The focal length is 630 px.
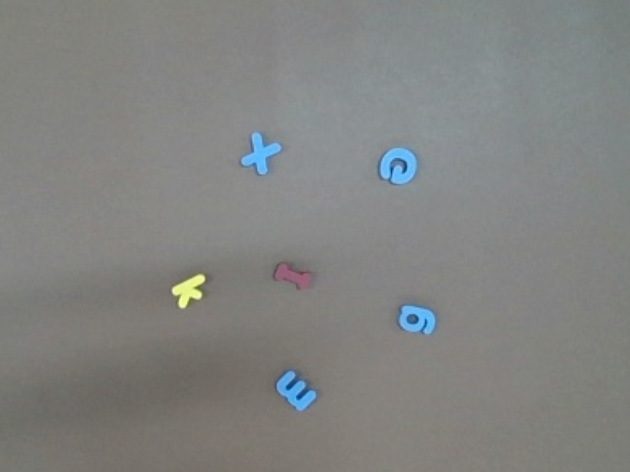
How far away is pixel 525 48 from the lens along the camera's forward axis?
575mm

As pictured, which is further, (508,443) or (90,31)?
(508,443)

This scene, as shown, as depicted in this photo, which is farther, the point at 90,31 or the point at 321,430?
the point at 321,430

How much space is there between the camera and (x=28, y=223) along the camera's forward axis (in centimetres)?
56.9

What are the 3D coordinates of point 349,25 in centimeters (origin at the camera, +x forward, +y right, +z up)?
(56.7, 2.8, 18.3)

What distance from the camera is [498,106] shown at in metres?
0.58

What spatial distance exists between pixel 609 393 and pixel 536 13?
34.9 cm

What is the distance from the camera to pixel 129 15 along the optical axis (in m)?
0.56

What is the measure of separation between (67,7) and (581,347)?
56.0cm

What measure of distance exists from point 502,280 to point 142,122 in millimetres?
357

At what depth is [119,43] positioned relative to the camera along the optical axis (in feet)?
1.83

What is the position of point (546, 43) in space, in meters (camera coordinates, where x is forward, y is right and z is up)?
(0.576, 0.197, 0.165)

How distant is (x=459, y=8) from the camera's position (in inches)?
22.45

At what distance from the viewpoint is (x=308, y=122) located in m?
0.57

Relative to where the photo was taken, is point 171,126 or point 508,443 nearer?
point 171,126

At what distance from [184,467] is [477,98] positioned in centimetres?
43.9

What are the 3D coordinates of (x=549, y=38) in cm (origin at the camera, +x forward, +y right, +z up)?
(57.5, 19.9, 16.9)

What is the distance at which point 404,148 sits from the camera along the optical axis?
1.891ft

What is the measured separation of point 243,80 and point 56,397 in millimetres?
351

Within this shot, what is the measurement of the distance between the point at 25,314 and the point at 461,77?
0.46 meters

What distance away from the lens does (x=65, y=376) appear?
0.58 metres
